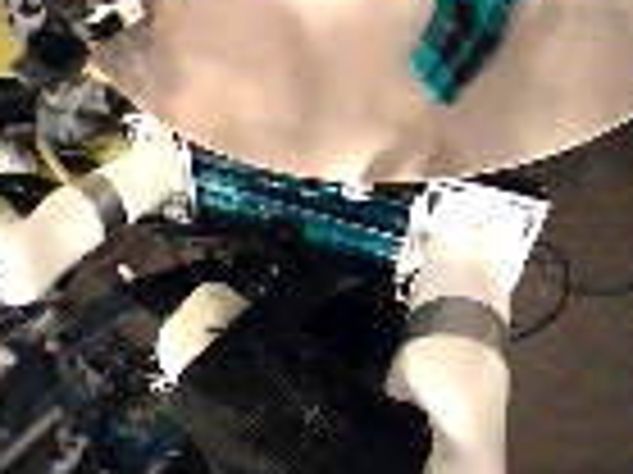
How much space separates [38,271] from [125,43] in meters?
0.300

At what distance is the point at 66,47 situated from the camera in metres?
0.244

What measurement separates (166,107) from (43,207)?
0.203m

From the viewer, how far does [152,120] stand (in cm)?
46.4

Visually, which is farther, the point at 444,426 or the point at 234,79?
the point at 234,79

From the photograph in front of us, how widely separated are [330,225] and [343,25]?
0.263 metres

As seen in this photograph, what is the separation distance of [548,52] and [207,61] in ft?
1.030

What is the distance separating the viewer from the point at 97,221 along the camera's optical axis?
1.265 feet

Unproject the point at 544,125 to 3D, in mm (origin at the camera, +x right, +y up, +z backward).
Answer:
(182, 79, -239)

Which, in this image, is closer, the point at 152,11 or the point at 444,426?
the point at 444,426

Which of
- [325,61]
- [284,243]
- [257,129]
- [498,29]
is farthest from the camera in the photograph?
[284,243]

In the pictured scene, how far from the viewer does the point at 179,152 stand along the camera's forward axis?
479 millimetres

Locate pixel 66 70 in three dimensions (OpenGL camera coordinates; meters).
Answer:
(-0.245, 0.159, -0.255)

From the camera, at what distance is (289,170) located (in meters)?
0.359

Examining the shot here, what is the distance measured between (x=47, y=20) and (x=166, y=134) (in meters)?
0.254

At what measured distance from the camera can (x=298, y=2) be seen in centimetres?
25.1

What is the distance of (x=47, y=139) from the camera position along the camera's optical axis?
1.205m

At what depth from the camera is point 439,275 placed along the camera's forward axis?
32.5 cm

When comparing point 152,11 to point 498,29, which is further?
point 152,11

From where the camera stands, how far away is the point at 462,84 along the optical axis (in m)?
0.236

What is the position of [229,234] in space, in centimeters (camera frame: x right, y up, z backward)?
(-14.0, 0.2, -55.2)

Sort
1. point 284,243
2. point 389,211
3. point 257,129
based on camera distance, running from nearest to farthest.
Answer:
point 257,129
point 389,211
point 284,243

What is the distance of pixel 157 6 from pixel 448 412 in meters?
0.453
